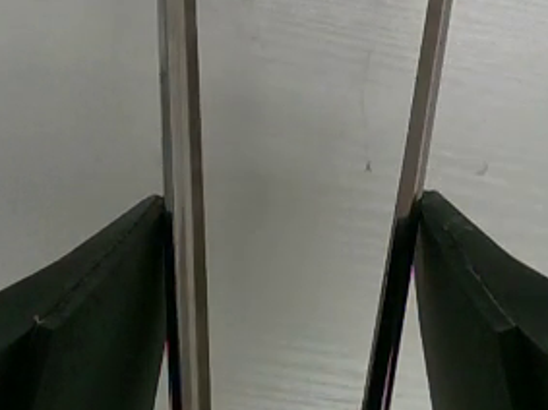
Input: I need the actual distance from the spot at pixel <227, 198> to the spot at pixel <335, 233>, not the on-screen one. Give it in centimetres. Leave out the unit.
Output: 3.7
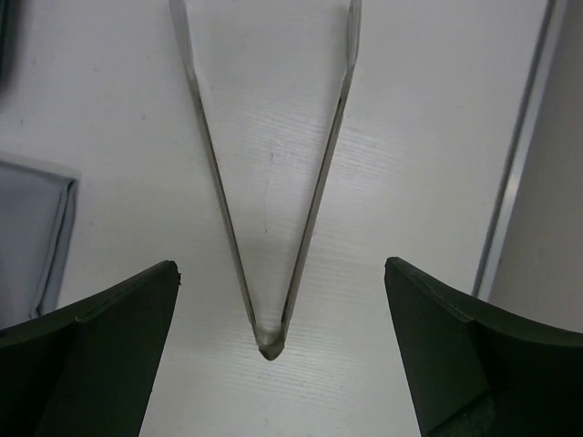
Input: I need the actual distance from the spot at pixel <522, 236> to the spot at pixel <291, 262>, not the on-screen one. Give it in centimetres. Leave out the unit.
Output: 19.7
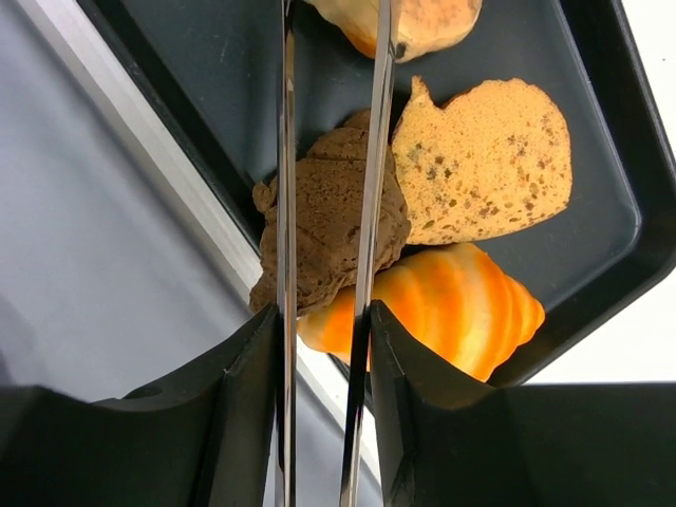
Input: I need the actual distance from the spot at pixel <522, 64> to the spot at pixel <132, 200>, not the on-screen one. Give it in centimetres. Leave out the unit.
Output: 23.0
